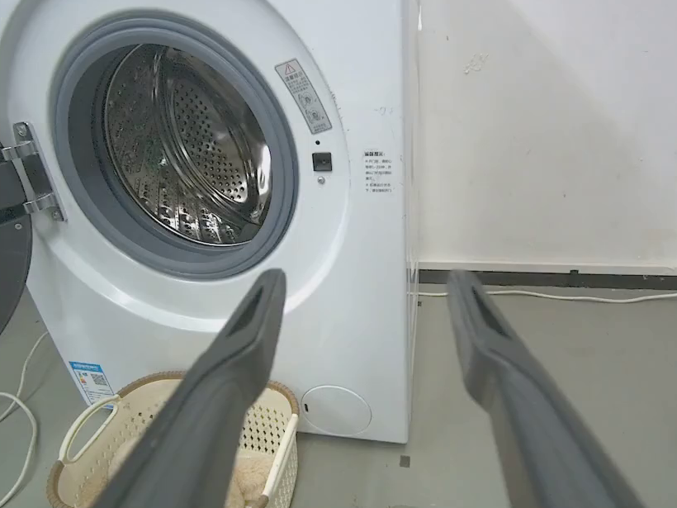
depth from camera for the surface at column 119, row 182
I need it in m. The surface at column 119, row 182 sits about 0.633 metres away.
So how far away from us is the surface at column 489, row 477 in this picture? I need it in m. The surface at column 489, row 477 sits about 0.603 metres away.
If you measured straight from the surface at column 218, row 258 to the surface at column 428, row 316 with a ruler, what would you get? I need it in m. Approximately 0.570 metres.
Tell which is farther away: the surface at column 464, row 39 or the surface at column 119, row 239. The surface at column 464, row 39 sits farther back.
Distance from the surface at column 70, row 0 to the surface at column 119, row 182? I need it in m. Close to 0.251 metres.
